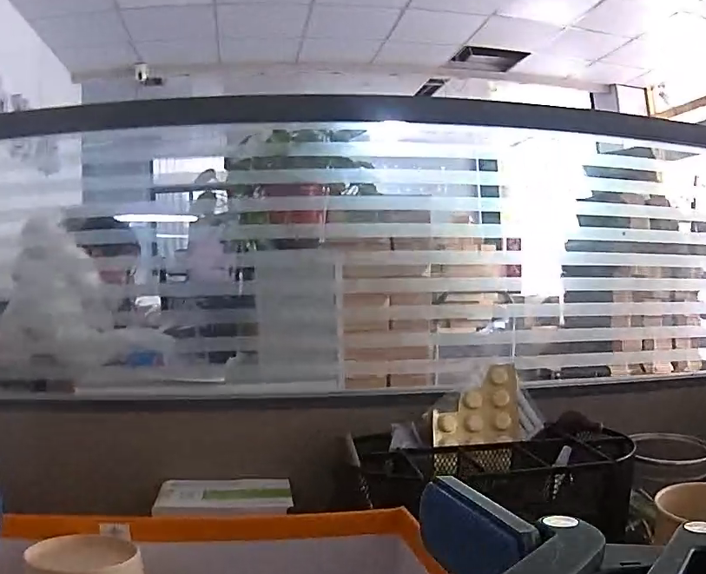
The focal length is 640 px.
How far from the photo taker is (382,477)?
37.9 centimetres

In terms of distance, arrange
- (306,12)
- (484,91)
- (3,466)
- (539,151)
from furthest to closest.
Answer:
(484,91)
(306,12)
(539,151)
(3,466)

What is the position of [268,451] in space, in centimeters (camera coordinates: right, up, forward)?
(-5.9, -11.8, 45.4)

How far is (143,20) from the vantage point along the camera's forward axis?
3779mm

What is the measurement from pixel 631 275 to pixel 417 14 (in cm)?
395.0

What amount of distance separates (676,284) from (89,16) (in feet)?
13.03

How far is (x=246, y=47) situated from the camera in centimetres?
445.0

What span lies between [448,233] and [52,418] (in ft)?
1.06

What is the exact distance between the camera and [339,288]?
1.542ft

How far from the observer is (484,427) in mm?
466

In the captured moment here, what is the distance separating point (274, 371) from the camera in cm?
46.4

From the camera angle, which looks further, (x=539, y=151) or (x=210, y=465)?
(x=539, y=151)

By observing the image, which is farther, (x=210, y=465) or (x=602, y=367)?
(x=602, y=367)

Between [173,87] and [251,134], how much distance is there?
4.74 meters

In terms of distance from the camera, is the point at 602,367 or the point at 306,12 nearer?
the point at 602,367

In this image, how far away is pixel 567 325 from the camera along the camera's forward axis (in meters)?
0.50

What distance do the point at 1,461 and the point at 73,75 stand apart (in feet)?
15.61

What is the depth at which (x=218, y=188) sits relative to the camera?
0.46 m

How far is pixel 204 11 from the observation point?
375.7cm

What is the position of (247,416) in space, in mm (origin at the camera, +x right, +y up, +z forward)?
(-75, -92, 453)

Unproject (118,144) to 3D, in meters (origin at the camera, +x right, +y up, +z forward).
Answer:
(-0.167, 0.106, 0.443)

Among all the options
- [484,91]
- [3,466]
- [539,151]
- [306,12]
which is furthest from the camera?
[484,91]

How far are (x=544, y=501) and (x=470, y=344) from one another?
0.462 ft
